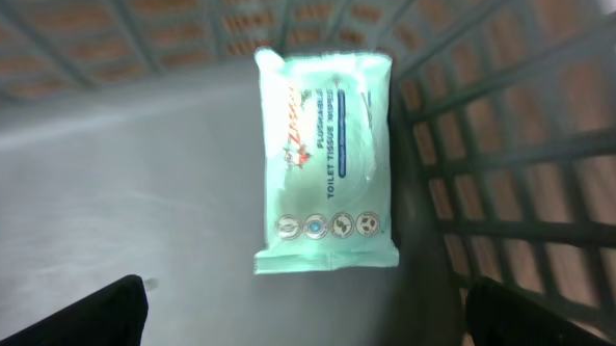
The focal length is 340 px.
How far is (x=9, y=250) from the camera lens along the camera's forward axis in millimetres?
181

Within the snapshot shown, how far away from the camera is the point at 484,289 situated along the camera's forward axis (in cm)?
8.5

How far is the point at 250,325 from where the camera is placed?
0.20 m

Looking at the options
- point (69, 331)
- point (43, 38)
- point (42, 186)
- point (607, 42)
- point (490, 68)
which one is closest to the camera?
point (69, 331)

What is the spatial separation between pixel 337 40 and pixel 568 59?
0.12m

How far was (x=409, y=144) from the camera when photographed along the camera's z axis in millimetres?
222

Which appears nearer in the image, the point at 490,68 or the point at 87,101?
the point at 490,68

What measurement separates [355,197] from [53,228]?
0.17 meters

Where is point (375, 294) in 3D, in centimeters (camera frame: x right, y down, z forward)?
(4.3, 7.8, 21.5)

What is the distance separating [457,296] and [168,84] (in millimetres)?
223

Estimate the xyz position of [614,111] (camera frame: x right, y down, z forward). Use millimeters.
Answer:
(104, -21, 115)

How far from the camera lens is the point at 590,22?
0.11 metres

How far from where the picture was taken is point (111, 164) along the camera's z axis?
193 mm

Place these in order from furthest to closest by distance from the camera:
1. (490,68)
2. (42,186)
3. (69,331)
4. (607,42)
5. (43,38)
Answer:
(42,186), (490,68), (43,38), (607,42), (69,331)

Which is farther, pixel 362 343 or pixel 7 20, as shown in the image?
pixel 362 343

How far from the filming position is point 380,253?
0.20m

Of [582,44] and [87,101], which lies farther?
[87,101]

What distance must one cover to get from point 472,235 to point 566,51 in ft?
0.35

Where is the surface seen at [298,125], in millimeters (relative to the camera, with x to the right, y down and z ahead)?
(-5, -27, 194)

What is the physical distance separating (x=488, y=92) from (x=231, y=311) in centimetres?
18.2

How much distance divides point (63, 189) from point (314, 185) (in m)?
0.14

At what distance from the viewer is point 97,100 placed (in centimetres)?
18.8

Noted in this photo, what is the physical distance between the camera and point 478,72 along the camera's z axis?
16.1cm
